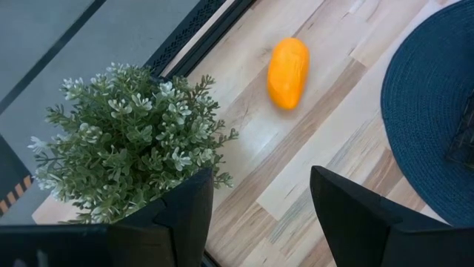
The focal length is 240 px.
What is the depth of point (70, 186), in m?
0.195
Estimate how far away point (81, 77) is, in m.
1.503
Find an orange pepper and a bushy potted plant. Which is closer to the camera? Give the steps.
Orange pepper: at (289, 67), depth: about 34.3 cm
Bushy potted plant: at (142, 137), depth: about 19.8 cm
Comparison: 19.8 < 34.3
Closer to the camera: bushy potted plant
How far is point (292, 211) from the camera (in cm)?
35.2
